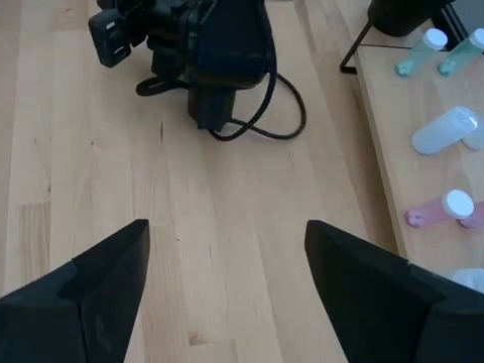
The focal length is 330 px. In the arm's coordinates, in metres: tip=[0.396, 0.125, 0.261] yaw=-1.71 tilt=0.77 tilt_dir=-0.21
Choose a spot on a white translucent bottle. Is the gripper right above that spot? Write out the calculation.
White translucent bottle: pixel (432, 43)
Where the gripper would land: (193, 296)
Offset right in the picture ≈ 0.281 m
Offset up in the picture ≈ 0.279 m
Picture right, in the arm's axes = (cos(yaw), sin(yaw)) = (cos(-1.71), sin(-1.71)) = (-0.139, -0.990)
Picture up, in the arm's axes = (-sin(yaw), cos(yaw)) = (0.990, -0.139)
Move = offset right × picture right + offset up × picture up = 0.281 × (-0.139, -0.990) + 0.279 × (0.990, -0.139) = (0.237, -0.317) m
Goal = tip + move = (0.396, 0.125) + (0.237, -0.317) = (0.633, -0.192) m
Length of the move = √(0.237² + (-0.317)²) = 0.396 m
Lined up (within 0.02 m)? 0.396 ≥ 0.02, so no
